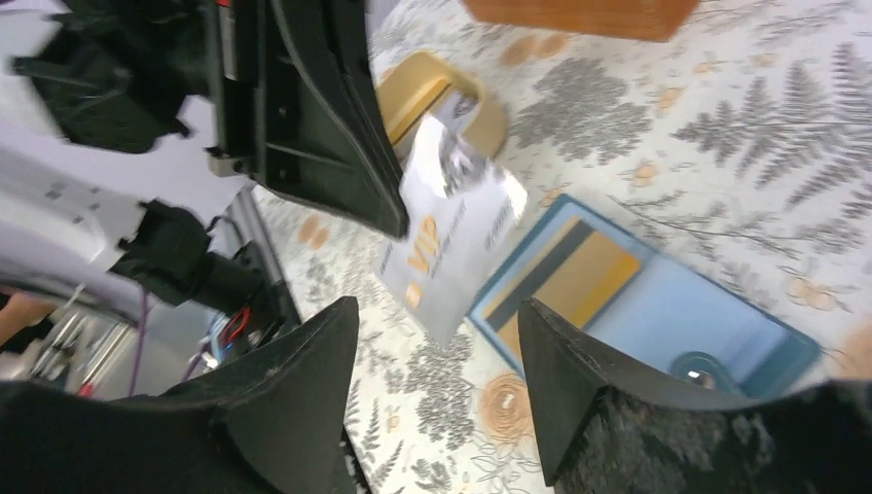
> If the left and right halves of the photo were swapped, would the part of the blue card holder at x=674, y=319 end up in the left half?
Yes
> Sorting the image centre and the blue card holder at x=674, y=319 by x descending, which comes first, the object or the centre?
The object
